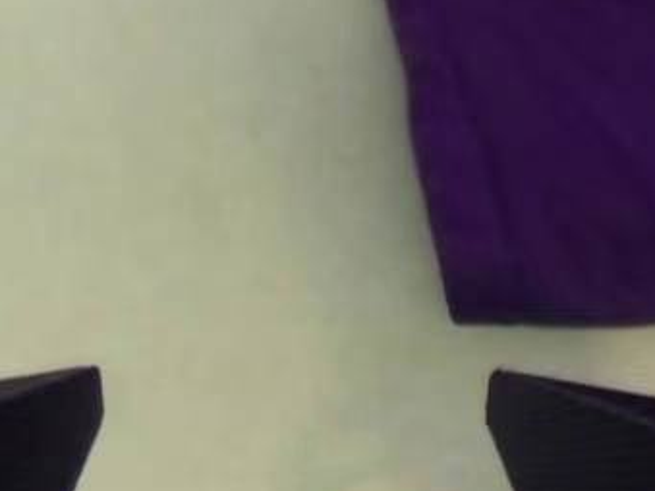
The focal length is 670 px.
Can you measure pixel <45, 354> to pixel <350, 58> in centimetres? No need to be exact. 16 centimetres
How far is pixel <358, 401> located from pixel <261, 348> in centimetres? No need to be exact. 4 centimetres
what depth is pixel <350, 58> at
I need it in centimetres. No need to be exact. 20 centimetres
What's the spatial distance between pixel <213, 279> and pixel <109, 391> in centimetres? No need to be exact. 7 centimetres
From the camera, how far is pixel <358, 401> in centimetres? No need to be exact. 23 centimetres
